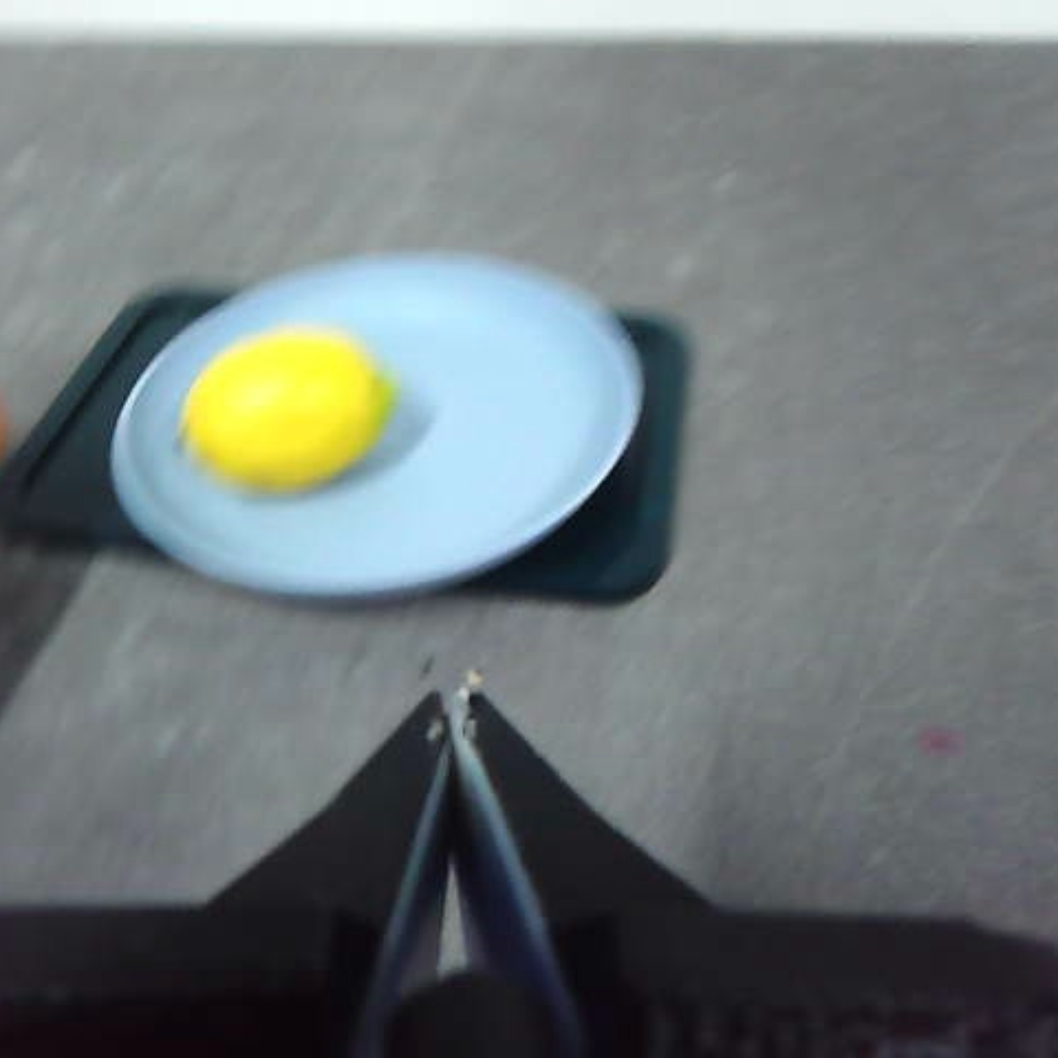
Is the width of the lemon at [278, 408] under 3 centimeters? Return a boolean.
false

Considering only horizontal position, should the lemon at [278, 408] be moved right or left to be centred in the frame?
right

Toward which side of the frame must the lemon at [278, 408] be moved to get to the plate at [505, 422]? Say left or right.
right

